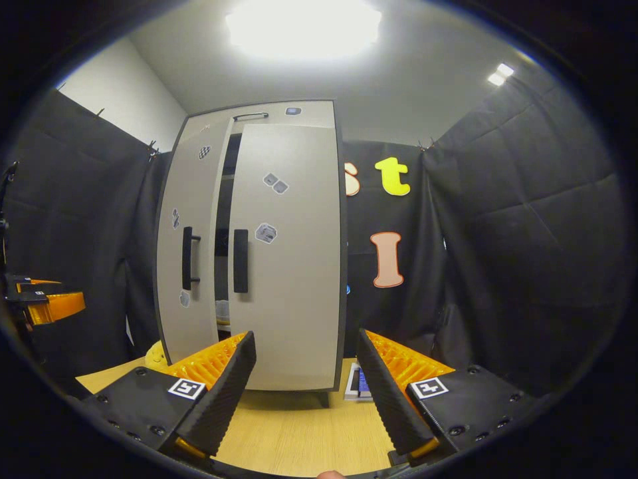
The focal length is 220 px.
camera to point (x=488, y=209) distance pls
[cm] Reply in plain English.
About 65.3 centimeters.
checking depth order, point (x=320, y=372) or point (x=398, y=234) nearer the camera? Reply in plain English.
Looks like point (x=320, y=372).
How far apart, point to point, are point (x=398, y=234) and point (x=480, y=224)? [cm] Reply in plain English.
46.7 centimeters or so.
